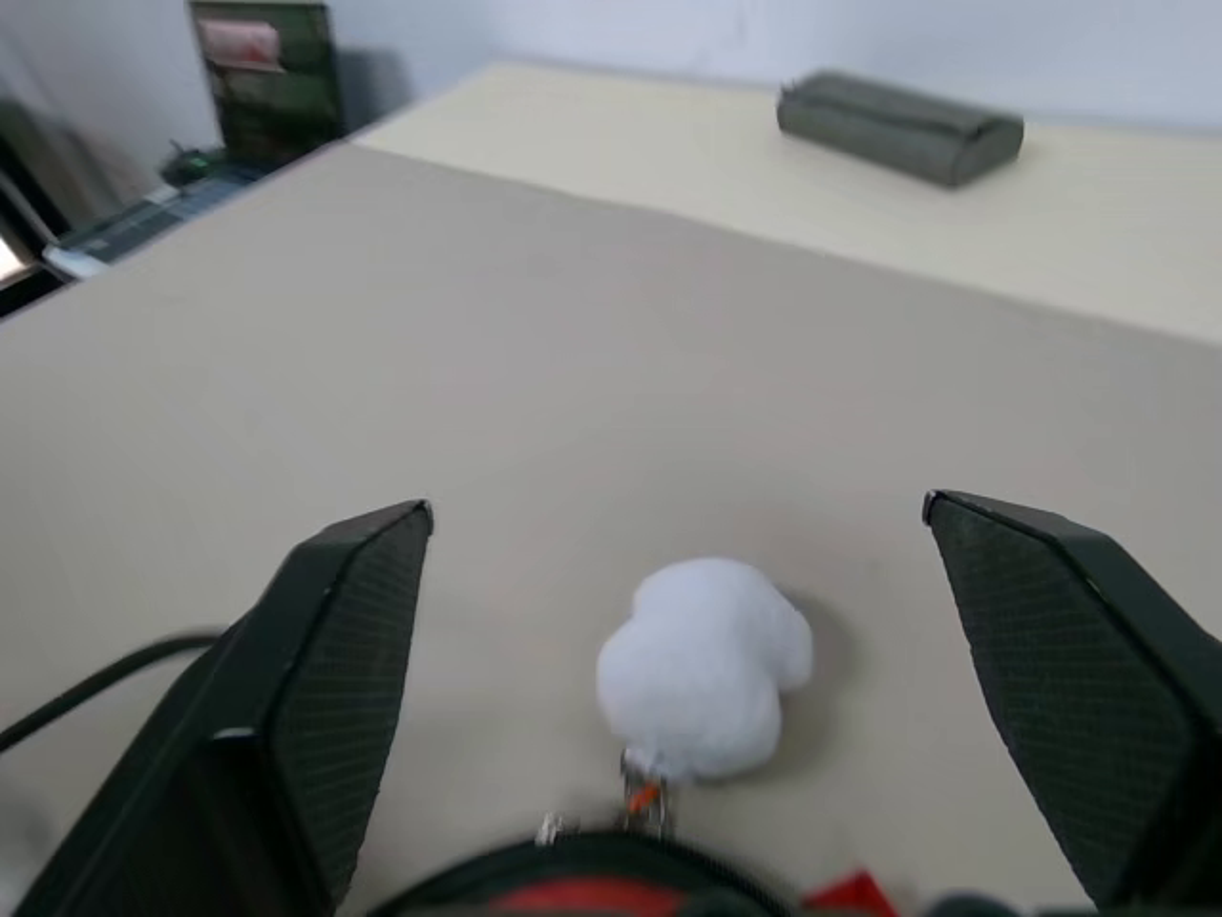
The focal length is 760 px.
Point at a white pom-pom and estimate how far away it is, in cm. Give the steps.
Position in the image: (707, 654)
Opposite edges: (619, 629), (779, 709)
Size in pixels = sqrt((779 - 619)^2 + (709 - 629)^2) = 179 px
Actual size: about 5.3 cm
Distance from the camera = focal length * actual size / size in pixels = 760 * 5.3 / 179 = 22.5 cm
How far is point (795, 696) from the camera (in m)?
0.247
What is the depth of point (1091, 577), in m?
0.072
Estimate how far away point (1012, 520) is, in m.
0.086
